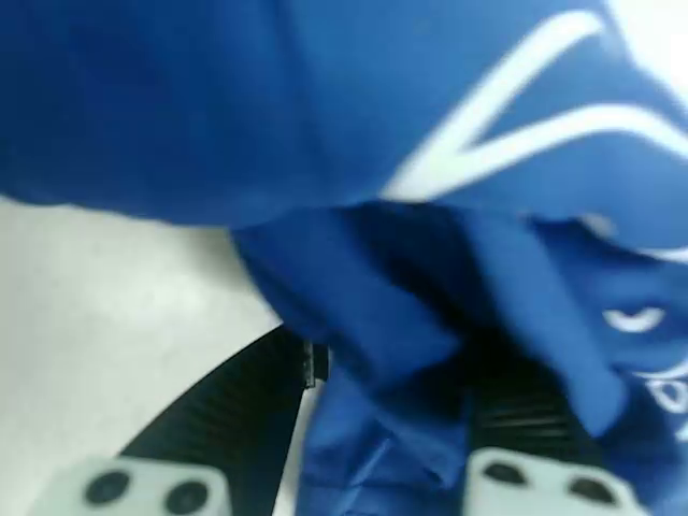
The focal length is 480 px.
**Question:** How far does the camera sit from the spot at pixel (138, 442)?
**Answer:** Roughly 3.3 inches

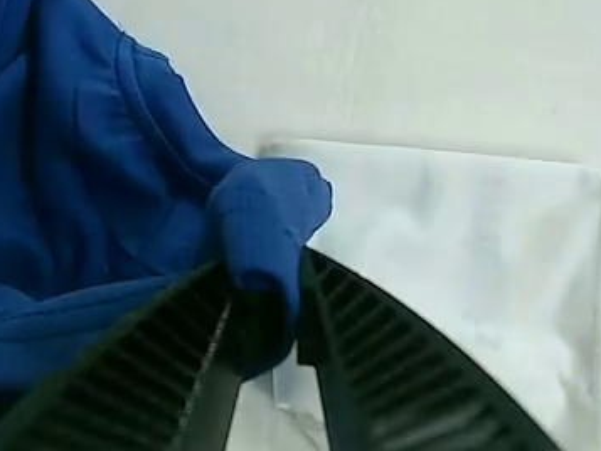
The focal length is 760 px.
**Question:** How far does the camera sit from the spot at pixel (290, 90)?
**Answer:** Roughly 12.8 inches

